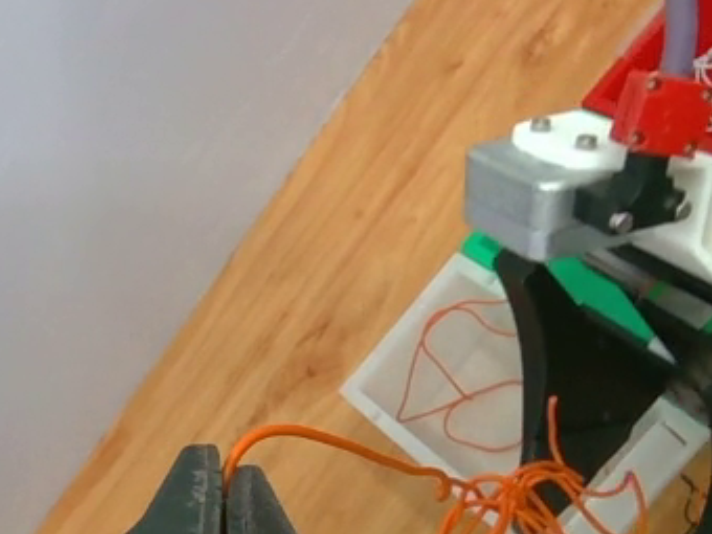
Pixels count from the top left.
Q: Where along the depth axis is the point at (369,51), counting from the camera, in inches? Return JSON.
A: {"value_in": 33.5}
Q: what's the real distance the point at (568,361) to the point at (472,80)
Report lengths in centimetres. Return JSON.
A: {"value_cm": 48.3}
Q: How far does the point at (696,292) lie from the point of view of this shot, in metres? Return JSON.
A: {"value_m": 0.276}
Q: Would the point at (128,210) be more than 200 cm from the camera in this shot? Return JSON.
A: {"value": false}
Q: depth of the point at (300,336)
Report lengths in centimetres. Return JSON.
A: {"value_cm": 73.8}
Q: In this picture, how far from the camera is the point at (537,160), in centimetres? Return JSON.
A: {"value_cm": 26.0}
